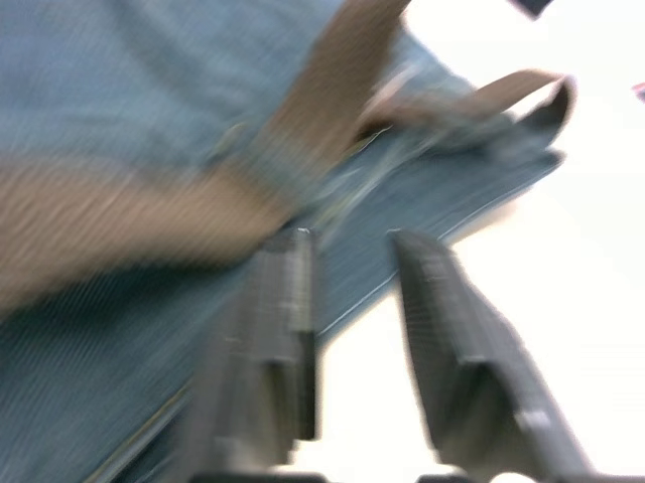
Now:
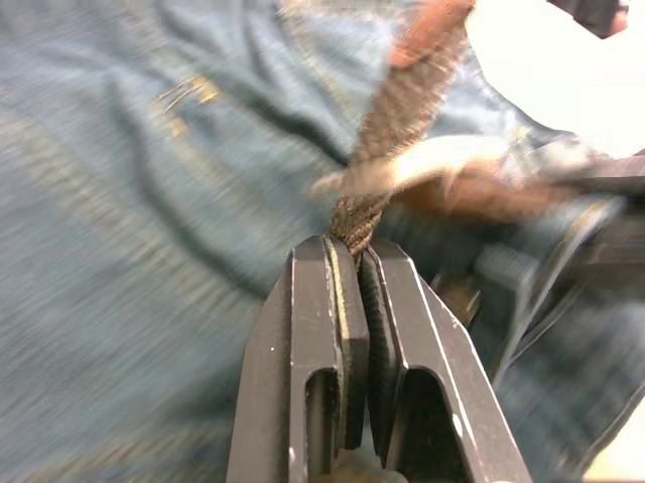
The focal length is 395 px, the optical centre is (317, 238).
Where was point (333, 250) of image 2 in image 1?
moved
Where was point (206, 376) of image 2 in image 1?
[170, 151]
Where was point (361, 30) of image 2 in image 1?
out of view
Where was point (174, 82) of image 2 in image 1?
out of view
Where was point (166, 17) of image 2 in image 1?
out of view
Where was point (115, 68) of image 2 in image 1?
out of view
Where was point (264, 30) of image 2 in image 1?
out of view
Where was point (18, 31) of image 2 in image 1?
out of view
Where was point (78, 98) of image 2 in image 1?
out of view
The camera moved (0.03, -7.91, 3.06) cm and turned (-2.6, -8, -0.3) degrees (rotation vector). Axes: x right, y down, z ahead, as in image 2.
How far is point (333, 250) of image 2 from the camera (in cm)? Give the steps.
Match in image 1: it moved, so can't triangulate
Estimated depth ~ 7.7 cm
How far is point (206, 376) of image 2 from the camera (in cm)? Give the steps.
Match in image 1: (170, 151)
Lens distortion: small
With the camera's turn undone = (170, 151) rotated by (2.6, 8, 0.3) degrees = (229, 135)
Shift in y = 135 - 376 = -241 px
Pixels from centre = 135 - 238 = -103 px
Depth = (focal length * move down - pixels from centre * move ahead) / shift = (395 * (-7.91) - (-103) * 3.06) / (-241) = (-3124.45 - (-315.18)) / (-241) = -2809.27 / (-241) = 11.7 cm
